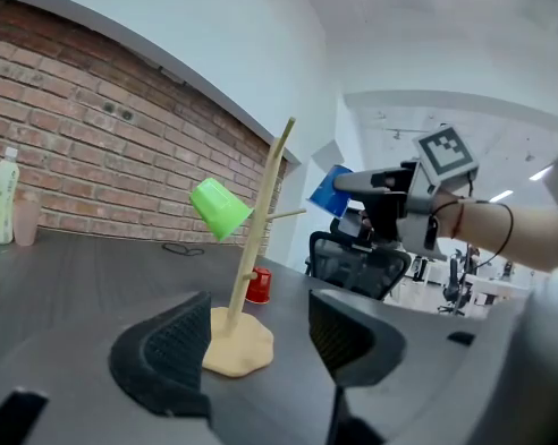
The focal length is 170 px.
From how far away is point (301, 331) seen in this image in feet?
1.124

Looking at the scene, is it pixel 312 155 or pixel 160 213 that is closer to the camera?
pixel 160 213

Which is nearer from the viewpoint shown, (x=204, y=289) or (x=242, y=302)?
(x=242, y=302)

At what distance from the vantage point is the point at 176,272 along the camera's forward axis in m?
0.431

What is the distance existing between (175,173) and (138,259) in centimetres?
38.8

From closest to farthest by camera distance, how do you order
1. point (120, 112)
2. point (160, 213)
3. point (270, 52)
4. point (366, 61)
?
point (120, 112) < point (160, 213) < point (270, 52) < point (366, 61)

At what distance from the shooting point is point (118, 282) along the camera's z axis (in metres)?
0.268

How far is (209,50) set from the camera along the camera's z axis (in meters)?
0.442

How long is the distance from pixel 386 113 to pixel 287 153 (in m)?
2.503

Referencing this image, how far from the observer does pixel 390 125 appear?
2.562 meters

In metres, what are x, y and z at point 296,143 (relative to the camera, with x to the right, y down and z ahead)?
(0.131, -0.549, 1.114)

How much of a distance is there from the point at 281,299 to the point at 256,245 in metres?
0.297

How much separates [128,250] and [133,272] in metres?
0.151

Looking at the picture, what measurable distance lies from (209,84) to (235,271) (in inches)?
28.98

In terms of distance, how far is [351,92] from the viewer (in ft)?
3.874

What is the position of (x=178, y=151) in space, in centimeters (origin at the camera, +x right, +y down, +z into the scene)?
(-41.9, -29.8, 60.4)

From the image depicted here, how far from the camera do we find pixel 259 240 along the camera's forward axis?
0.832ft

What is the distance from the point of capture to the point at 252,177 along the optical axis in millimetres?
1024

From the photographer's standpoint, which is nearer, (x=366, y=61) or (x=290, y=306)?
(x=290, y=306)

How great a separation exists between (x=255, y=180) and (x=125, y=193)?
0.736 m

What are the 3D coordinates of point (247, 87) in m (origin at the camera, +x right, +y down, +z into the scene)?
(-0.134, -0.638, 0.656)

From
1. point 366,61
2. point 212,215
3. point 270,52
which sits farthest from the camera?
point 366,61

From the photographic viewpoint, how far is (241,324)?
0.294 m
